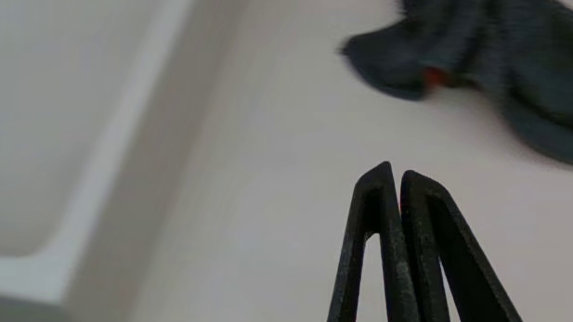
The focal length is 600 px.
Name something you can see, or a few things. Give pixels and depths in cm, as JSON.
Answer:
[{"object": "towel", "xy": [506, 51], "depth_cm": 32.2}]

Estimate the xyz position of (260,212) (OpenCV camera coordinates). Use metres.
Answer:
(-0.013, 0.027, 0.318)

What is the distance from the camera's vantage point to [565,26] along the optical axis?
0.322m

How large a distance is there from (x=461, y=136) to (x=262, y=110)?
11.5 centimetres

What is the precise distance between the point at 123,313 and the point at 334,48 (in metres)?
0.198

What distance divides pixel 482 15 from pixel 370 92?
3.01 inches

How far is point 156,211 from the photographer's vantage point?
310 mm

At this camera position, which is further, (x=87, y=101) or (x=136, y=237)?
(x=87, y=101)

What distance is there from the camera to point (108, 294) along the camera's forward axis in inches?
10.79

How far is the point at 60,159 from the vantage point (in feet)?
1.298

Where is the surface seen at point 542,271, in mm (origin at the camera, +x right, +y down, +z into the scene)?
(126, 54, 277)

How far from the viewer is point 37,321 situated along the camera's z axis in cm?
26.3

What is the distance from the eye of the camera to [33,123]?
0.422m

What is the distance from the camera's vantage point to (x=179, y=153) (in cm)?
32.9

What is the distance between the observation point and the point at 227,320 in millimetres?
286

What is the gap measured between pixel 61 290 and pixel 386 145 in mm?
180

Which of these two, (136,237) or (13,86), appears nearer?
(136,237)
